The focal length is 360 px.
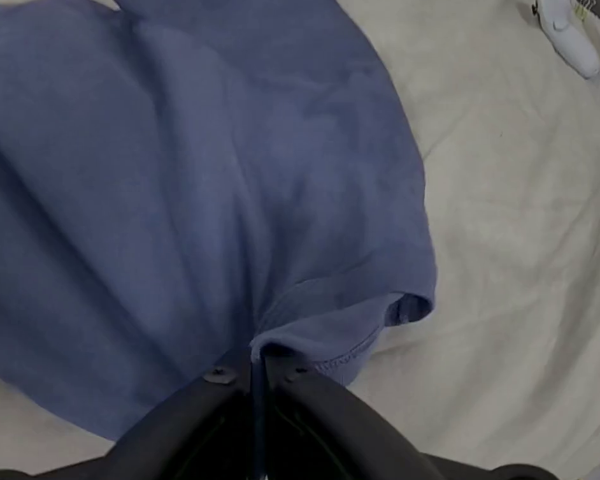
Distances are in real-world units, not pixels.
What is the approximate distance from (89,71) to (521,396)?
0.30m

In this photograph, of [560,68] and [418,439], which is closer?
[418,439]

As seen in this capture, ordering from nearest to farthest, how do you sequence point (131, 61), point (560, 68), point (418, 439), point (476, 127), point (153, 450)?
1. point (153, 450)
2. point (418, 439)
3. point (131, 61)
4. point (476, 127)
5. point (560, 68)

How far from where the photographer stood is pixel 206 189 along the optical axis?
6.40 inches

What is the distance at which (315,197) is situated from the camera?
0.17m

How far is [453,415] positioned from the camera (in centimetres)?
13.7

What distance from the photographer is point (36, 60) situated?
18.7 centimetres

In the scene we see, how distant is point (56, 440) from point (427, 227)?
0.20 metres

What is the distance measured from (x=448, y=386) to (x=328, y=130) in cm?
14.0

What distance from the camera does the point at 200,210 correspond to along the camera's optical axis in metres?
0.16

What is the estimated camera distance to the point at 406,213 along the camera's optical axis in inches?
6.73

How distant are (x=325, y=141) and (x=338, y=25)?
0.12 m

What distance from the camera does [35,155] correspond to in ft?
0.52

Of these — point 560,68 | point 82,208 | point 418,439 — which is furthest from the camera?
point 560,68

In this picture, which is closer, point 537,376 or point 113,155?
point 537,376

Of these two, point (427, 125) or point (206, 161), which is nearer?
point (206, 161)

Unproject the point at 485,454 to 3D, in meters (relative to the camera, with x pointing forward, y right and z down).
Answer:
(0.131, 0.083, 0.096)

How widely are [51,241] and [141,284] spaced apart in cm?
5.3

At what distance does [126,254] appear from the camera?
149mm

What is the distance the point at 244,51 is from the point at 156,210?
0.13 meters

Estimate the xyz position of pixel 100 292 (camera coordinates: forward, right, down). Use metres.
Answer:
(0.142, -0.086, 0.025)

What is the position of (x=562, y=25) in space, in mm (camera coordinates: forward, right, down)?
(288, 304, -223)

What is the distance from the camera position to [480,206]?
187mm
